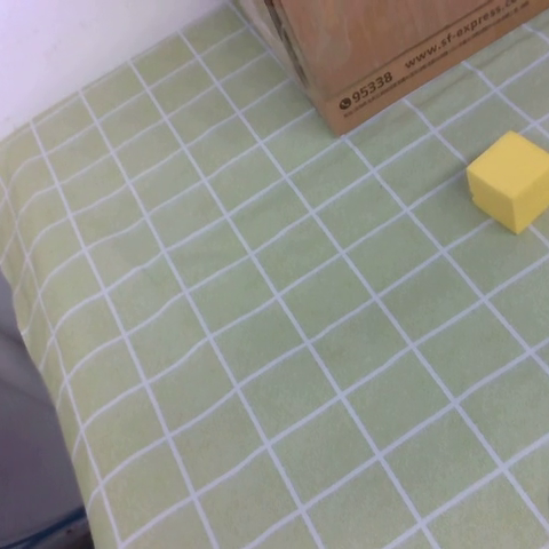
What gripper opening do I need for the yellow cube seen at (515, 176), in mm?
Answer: 48 millimeters
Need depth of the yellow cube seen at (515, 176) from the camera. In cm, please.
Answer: 38.0 centimeters
